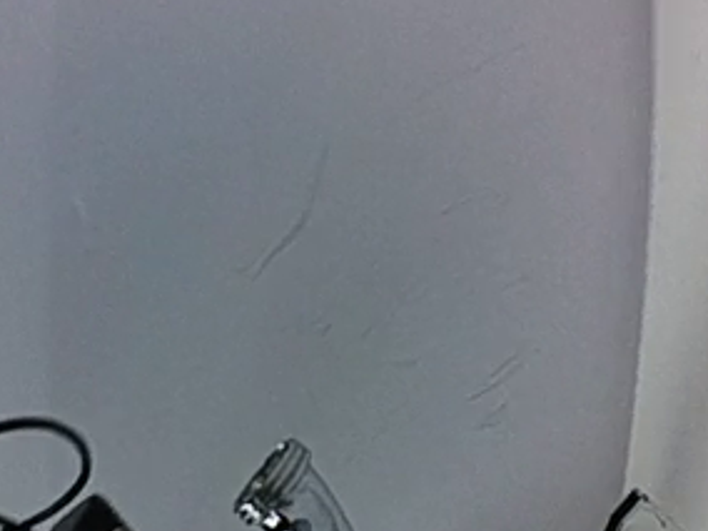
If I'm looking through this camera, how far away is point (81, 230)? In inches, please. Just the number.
26.9
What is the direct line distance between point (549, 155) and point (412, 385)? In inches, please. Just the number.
8.3
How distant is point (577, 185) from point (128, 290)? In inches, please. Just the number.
14.5
